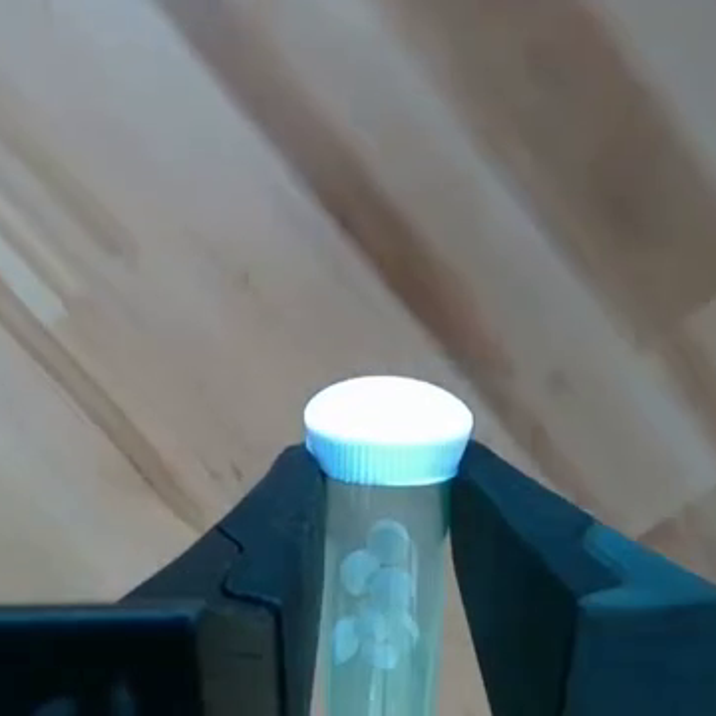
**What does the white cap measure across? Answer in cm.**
2.5

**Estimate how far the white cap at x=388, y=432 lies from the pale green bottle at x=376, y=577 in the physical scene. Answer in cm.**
2.4

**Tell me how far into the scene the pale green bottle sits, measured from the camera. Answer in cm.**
10.0

